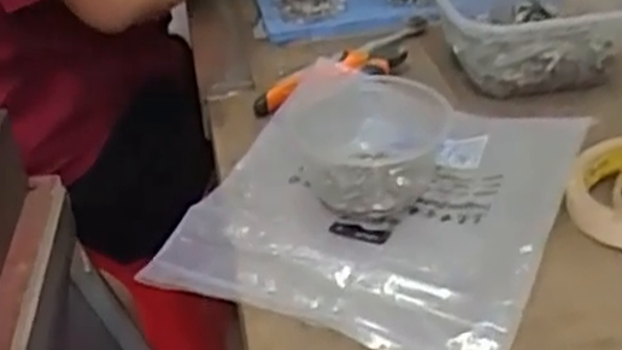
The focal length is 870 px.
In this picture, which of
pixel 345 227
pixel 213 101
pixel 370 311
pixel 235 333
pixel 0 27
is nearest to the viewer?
pixel 370 311

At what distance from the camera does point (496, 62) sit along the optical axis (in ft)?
2.36

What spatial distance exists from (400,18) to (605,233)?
368mm

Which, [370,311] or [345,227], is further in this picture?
[345,227]

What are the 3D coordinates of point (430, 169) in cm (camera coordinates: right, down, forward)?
(8.7, -0.4, 63.2)

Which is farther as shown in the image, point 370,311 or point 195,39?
point 195,39

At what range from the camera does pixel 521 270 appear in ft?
1.76

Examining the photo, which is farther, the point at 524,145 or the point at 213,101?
the point at 213,101

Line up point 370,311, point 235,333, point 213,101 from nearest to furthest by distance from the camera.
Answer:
point 370,311 → point 213,101 → point 235,333

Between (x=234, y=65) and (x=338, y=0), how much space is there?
0.552ft

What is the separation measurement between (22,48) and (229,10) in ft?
0.75

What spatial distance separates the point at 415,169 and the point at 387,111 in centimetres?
5.9

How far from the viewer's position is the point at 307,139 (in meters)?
0.65

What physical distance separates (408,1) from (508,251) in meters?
0.39

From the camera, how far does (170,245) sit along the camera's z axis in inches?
23.30

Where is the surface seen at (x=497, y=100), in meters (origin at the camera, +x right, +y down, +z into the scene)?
(0.156, -0.062, 0.731)

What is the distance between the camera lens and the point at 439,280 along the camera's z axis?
0.54 meters

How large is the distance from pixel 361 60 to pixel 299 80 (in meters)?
0.06

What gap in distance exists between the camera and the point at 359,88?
654 mm

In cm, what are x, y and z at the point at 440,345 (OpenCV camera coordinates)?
(7.4, 9.8, 50.3)

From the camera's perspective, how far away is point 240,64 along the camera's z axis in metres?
0.79

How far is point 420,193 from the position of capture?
609 millimetres

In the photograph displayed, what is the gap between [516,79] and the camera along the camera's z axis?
2.361 ft
